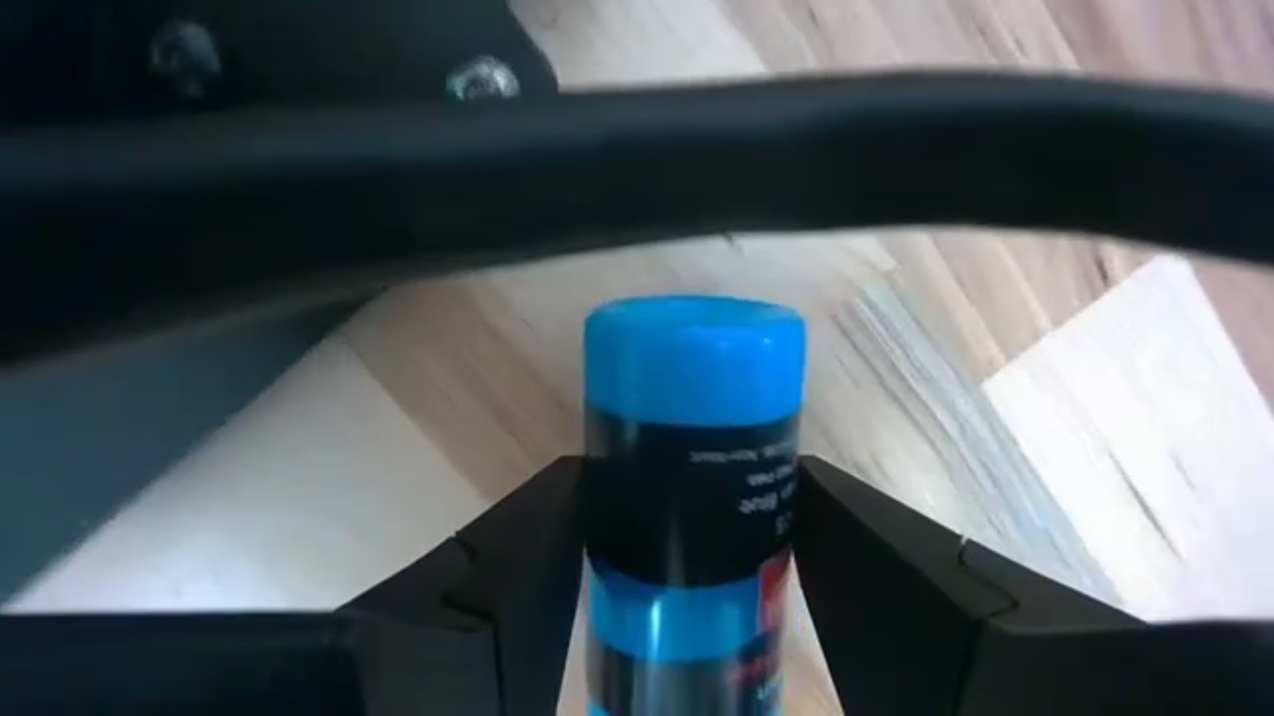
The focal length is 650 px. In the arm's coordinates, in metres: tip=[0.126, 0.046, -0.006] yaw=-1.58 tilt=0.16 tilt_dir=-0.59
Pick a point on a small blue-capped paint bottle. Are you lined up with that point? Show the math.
Small blue-capped paint bottle: at (691, 478)
Spot straight below the gripper: (700, 476)
Error right in the image ≈ -0.005 m
Error up in the image ≈ 0.009 m
Image right, in the arm's axes = (cos(yaw), sin(yaw)) = (cos(-1.58), sin(-1.58)) = (-0.009, -1.000)
Image up, in the arm's axes = (-sin(yaw), cos(yaw)) = (1.000, -0.009)
Move = error right * image right + error up * image up = -0.005 * (-0.009, -1.000) + 0.009 * (1.000, -0.009) = (0.009, 0.005) m
New position = tip + move = (0.126, 0.046) + (0.009, 0.005) = (0.135, 0.051) m
Distance to move = sqrt(0.009^2 + 0.005^2) = 0.010 m
Lined up (within 0.02 m)? 0.010 < 0.02, so yes
